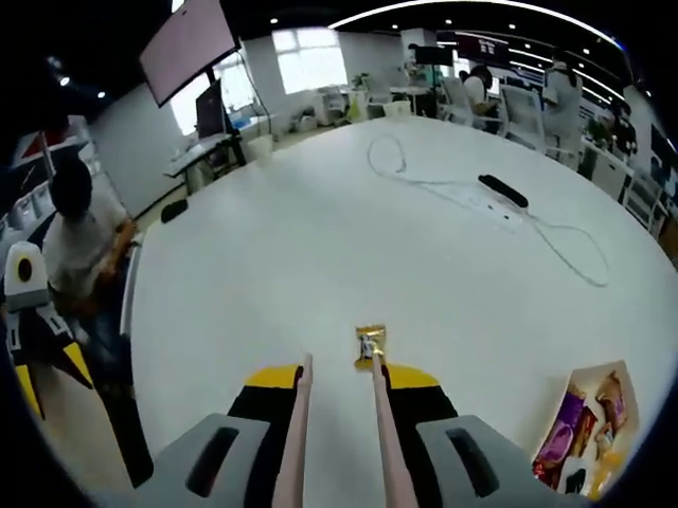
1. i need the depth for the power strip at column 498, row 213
0.296 m
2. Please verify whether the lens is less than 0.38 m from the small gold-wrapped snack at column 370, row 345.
Yes
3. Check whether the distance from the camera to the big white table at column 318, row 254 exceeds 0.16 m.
Yes
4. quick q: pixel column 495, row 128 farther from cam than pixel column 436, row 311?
Yes
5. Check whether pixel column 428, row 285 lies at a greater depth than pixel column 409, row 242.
No
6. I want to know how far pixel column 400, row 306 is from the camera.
0.220 m
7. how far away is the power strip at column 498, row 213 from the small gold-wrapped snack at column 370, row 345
0.295 m
